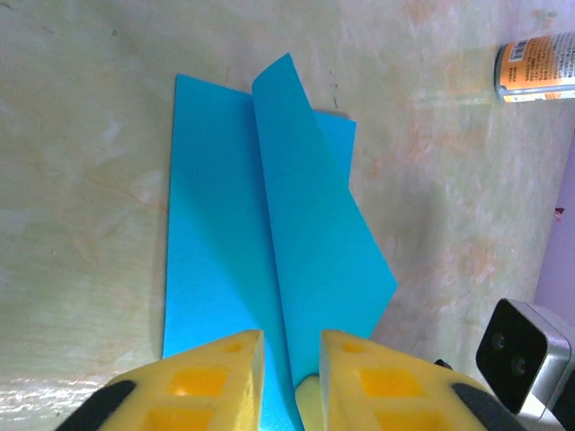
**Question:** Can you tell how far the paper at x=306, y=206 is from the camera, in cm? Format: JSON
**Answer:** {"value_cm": 13.4}

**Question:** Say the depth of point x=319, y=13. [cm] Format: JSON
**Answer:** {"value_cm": 15.7}

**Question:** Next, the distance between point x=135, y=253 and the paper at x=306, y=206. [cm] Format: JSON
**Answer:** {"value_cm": 6.2}

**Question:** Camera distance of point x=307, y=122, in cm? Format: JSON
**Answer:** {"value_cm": 12.5}

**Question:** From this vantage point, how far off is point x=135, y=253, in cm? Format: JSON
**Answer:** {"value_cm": 11.7}

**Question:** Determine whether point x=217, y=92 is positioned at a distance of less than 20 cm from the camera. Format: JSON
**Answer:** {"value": true}

